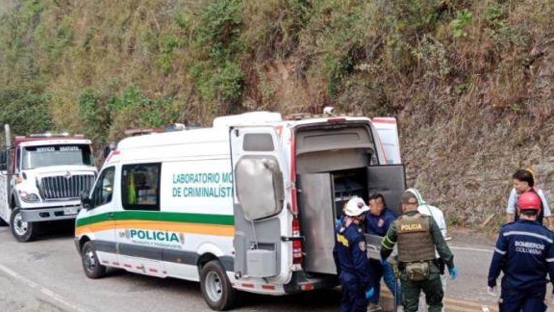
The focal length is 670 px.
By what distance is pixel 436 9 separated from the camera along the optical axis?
15.2 meters

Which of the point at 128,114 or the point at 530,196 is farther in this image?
the point at 128,114

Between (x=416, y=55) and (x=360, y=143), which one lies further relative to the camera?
(x=416, y=55)

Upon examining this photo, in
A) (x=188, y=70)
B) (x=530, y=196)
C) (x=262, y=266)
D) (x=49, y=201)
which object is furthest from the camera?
(x=188, y=70)

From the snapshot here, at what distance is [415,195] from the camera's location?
646 centimetres

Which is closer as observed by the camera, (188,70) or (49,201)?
(49,201)

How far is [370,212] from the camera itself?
7288 millimetres

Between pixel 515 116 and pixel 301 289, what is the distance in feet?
25.0

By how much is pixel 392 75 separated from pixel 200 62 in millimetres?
9336

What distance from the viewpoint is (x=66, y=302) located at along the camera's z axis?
9.98m

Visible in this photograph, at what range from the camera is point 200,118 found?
2328cm

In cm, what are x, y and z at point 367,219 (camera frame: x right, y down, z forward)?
(100, 69, 731)

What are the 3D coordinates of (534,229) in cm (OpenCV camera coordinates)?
(212, 61, 541)

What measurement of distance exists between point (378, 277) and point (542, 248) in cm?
243

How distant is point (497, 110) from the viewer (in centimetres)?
1357

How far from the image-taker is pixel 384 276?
24.8 ft

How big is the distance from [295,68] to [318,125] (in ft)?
38.0

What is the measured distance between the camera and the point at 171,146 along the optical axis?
9.42 meters

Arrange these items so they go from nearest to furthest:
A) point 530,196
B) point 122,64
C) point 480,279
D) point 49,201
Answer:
point 530,196 → point 480,279 → point 49,201 → point 122,64

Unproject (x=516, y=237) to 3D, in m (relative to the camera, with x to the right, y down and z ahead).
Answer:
(2.00, 0.68, 5.48)

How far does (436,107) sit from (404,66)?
4.42ft

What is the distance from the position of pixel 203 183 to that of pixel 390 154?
2.41 m

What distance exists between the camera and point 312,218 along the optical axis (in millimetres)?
7503
